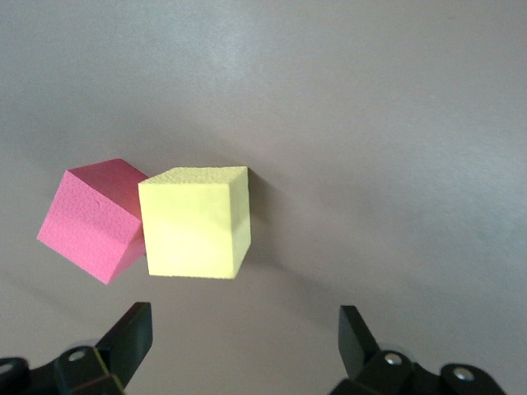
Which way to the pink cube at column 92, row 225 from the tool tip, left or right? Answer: Left
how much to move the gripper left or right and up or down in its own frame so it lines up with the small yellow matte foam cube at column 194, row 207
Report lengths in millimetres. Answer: 34 millimetres to the left; 55 millimetres up
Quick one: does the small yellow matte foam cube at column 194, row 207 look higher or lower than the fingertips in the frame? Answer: Higher
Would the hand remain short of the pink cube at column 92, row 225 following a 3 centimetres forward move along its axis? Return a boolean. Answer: True
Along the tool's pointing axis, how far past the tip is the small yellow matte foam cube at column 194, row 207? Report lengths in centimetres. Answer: 3.8 centimetres
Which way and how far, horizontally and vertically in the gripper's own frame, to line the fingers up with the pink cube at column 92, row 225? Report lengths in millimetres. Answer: 106 millimetres to the left; 41 millimetres up
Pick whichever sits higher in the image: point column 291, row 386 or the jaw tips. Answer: The jaw tips
